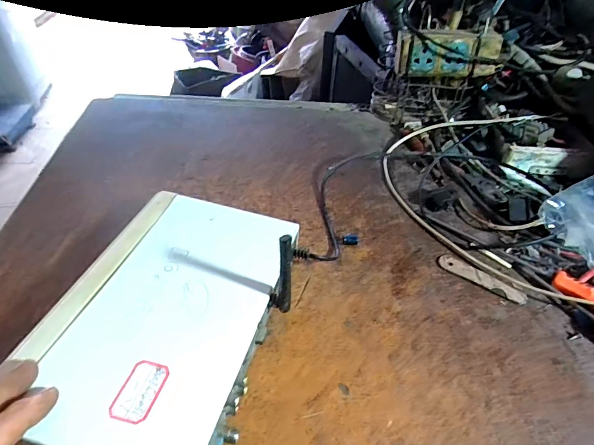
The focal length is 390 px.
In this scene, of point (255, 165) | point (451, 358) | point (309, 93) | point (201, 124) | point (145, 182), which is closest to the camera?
point (451, 358)

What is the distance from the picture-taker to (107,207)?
0.43m

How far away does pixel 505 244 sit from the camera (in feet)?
1.40

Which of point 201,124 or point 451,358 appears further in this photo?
point 201,124

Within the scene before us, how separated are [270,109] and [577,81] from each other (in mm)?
452

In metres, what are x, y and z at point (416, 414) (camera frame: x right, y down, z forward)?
(0.090, 0.144, 0.290)

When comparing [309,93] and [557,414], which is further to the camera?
[309,93]

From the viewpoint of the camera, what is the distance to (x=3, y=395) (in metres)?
0.24

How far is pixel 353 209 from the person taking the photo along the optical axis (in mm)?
458

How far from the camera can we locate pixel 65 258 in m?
0.38

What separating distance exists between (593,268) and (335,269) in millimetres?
267

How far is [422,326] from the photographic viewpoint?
0.35m

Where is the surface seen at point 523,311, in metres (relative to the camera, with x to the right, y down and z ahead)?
(0.218, 0.086, 0.365)

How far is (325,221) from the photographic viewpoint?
438mm

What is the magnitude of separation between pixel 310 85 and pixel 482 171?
1326mm

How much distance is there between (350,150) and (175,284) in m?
0.32

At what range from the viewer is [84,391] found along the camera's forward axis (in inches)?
10.08

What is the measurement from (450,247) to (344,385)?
0.20 meters

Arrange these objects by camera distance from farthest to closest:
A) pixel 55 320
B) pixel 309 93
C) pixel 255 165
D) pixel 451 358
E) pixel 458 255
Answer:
1. pixel 309 93
2. pixel 255 165
3. pixel 458 255
4. pixel 451 358
5. pixel 55 320

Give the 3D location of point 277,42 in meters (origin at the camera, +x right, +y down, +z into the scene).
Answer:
(-0.102, -0.999, 2.195)

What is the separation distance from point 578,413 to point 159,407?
31.1 centimetres

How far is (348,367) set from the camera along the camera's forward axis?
31.6 centimetres
